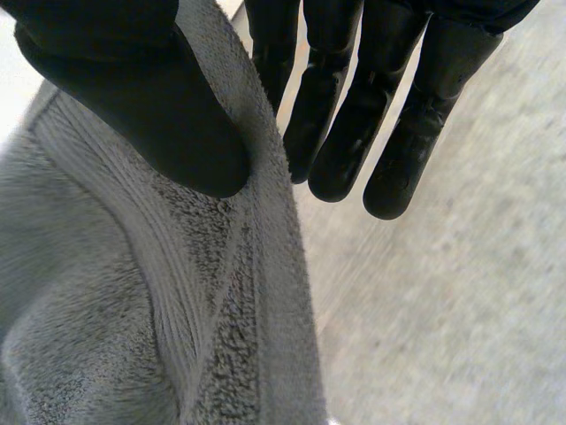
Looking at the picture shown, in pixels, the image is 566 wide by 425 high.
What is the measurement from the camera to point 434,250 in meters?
0.592

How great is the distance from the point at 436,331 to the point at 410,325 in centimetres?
4.0

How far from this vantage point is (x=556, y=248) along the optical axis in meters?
0.532

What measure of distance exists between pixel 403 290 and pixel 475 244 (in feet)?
0.457

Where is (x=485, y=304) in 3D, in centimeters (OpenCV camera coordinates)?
(32.8, 15.0, 55.0)

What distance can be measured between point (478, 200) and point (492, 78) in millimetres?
225

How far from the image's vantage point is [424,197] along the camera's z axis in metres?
0.616

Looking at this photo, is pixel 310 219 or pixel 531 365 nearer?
pixel 531 365

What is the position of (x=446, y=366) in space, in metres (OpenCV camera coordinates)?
(0.265, 0.250, 0.551)

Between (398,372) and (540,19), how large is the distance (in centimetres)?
65.5

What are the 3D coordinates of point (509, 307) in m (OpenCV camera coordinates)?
(0.358, 0.153, 0.538)

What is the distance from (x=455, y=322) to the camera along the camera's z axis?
1.835ft

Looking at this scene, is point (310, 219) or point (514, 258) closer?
point (514, 258)

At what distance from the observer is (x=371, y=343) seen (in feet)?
1.957

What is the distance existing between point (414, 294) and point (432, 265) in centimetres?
5.9

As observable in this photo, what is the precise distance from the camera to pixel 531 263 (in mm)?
540

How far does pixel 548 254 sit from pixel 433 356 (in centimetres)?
23.8

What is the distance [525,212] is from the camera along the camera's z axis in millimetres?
556

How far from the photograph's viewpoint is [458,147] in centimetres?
61.2

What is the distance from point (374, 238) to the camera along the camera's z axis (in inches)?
24.85
